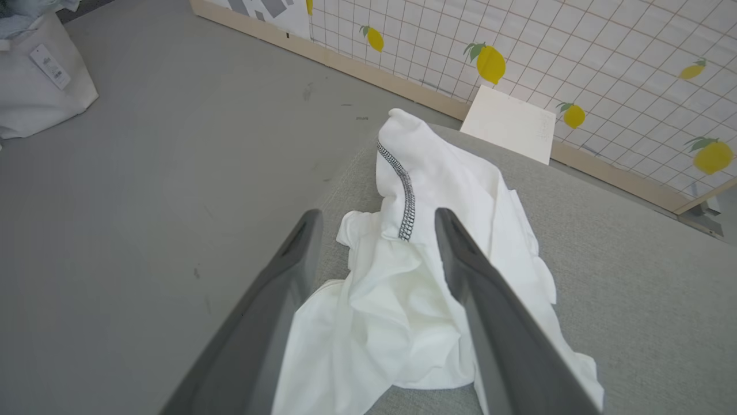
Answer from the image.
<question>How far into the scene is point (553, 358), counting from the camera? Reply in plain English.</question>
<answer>5.5 cm or so.</answer>
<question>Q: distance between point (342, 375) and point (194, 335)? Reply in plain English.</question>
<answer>~47.9 cm</answer>
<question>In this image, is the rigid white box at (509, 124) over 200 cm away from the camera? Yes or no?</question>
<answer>no</answer>
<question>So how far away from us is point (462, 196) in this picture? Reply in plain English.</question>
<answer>20.4 cm.</answer>
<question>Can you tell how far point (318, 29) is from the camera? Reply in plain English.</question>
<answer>I'd say 88.4 cm.</answer>
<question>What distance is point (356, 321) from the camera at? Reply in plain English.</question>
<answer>Looks like 19.1 cm.</answer>
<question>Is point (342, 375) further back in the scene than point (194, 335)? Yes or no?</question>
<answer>no</answer>
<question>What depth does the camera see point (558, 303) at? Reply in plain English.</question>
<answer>The depth is 24.4 cm.</answer>
